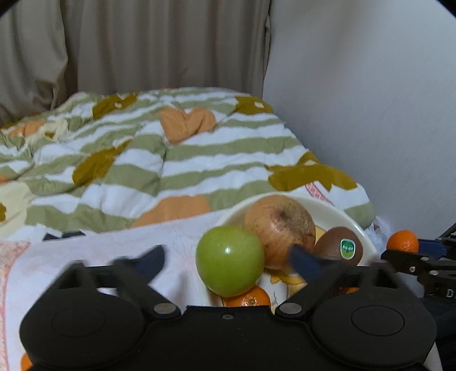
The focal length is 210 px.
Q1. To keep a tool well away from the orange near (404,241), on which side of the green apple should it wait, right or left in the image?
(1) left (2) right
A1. 1

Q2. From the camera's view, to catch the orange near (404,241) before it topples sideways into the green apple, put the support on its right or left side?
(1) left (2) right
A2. 1

